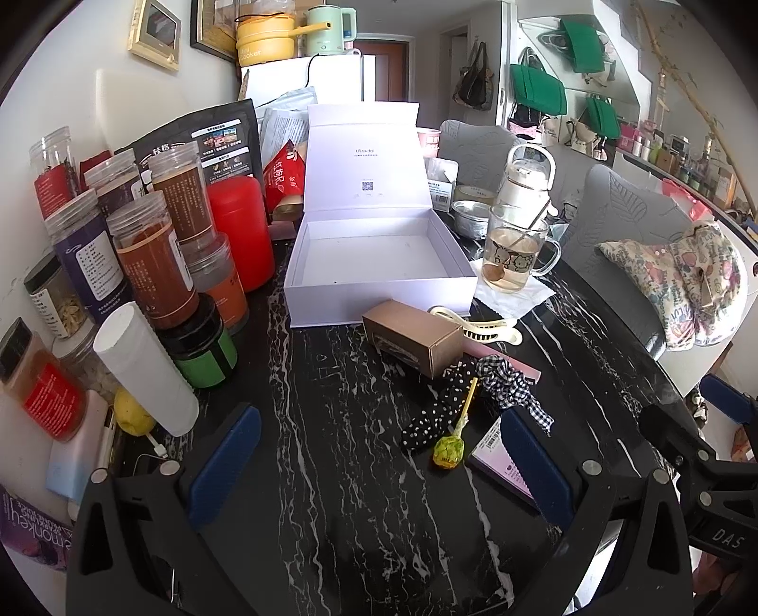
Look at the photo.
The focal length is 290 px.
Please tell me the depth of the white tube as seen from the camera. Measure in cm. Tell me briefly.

It's 17.6 centimeters away.

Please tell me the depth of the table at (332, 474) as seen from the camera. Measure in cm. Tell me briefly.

It's 21.5 centimeters away.

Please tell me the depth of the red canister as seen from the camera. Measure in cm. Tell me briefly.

It's 33.3 centimeters away.

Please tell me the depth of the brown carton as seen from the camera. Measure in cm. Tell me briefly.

It's 25.3 centimeters away.

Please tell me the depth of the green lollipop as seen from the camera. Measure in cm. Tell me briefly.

It's 20.7 centimeters away.

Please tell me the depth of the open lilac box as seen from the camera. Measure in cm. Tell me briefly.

It's 43.3 centimeters away.

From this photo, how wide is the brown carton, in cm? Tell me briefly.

That'd be about 5.2 centimeters.

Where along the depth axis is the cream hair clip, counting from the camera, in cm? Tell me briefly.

Roughly 32.1 centimeters.

